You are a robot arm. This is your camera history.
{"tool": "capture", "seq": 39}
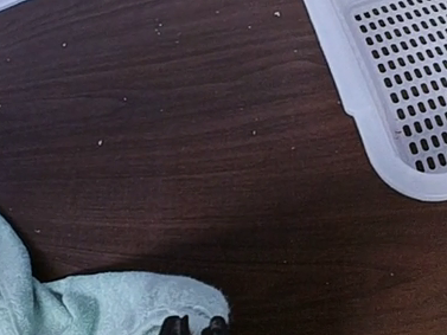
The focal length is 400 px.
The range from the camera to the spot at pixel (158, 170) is 361 mm.
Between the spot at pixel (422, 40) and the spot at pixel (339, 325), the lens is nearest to the spot at pixel (339, 325).
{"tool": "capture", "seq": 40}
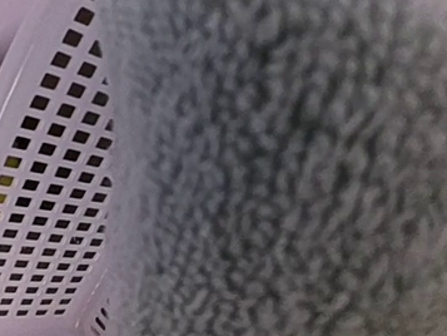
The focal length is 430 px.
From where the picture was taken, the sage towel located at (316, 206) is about 54 mm away.
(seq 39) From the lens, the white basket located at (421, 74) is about 308 mm away.
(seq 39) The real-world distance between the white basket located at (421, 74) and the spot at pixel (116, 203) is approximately 294 mm.
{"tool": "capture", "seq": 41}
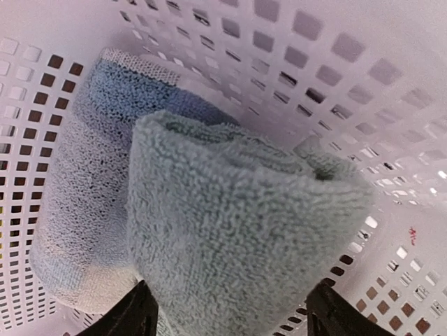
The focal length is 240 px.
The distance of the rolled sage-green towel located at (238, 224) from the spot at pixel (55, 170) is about 94 mm.
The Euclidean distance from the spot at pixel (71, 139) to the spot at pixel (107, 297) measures 83 mm.
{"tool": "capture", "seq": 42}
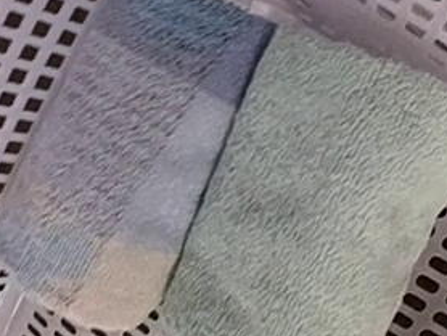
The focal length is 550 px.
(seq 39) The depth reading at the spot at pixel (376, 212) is 289 mm.
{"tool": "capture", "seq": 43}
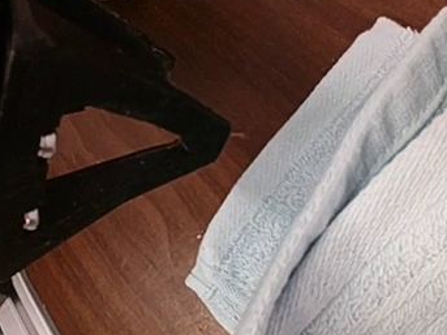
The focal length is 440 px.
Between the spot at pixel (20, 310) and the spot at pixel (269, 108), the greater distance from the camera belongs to the spot at pixel (20, 310).
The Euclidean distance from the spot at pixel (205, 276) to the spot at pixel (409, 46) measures 140 mm.
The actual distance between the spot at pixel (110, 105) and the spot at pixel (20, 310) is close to 217 mm.
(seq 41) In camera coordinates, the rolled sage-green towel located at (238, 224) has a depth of 63 mm.
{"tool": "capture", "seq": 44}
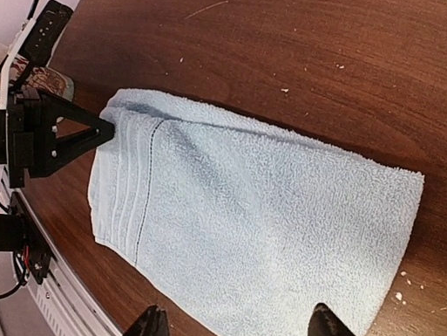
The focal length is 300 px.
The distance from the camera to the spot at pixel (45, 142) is 208 mm.
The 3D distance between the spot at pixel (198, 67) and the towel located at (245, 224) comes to 155 mm.
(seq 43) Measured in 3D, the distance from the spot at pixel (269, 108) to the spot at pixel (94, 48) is 133 mm.
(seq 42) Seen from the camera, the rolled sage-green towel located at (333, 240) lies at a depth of 161 mm.
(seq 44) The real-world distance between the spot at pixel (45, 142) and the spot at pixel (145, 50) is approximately 170 mm.
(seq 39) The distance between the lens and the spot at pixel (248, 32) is 392 mm.
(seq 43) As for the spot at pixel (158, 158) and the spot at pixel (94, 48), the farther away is the spot at pixel (158, 158).
